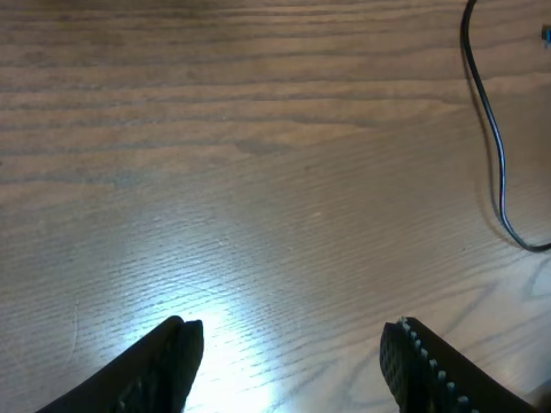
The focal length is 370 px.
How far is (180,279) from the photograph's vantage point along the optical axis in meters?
0.253

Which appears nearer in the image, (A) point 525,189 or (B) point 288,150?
(B) point 288,150

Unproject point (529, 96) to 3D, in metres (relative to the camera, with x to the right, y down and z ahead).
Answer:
(0.240, -0.104, 0.338)

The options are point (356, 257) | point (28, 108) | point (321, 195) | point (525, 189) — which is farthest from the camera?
point (525, 189)

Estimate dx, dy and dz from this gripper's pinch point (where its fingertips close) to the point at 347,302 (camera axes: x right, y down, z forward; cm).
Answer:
(5.5, 4.5, 20.9)

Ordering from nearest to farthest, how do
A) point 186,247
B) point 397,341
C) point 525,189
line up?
point 397,341, point 186,247, point 525,189

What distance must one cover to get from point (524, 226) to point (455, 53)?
0.194 metres

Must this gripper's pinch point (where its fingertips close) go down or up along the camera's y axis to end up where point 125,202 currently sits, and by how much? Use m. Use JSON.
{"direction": "up", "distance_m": 0.036}

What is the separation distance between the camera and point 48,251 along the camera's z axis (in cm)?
22.2

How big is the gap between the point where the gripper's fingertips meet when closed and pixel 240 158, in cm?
17.3

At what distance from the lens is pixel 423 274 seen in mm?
329

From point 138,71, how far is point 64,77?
0.038 metres

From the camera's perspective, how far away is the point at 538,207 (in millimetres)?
370

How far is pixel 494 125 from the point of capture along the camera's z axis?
0.323 m

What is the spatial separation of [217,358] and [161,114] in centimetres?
17.4

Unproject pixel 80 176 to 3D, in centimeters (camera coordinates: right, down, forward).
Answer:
(-11.3, -1.8, 22.1)

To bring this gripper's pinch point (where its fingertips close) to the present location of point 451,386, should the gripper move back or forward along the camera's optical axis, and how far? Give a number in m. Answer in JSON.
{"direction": "back", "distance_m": 0.032}

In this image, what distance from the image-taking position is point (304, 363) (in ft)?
0.984

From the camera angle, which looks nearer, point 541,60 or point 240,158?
point 240,158

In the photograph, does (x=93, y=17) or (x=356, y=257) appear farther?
(x=356, y=257)

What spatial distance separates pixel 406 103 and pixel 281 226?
0.460ft

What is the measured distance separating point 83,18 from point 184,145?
0.086 metres

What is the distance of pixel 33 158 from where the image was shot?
0.693ft

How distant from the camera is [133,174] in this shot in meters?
0.231

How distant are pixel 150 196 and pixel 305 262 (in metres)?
0.122

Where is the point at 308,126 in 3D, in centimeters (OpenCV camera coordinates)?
(2.4, -5.7, 26.5)

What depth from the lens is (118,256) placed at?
23.6cm
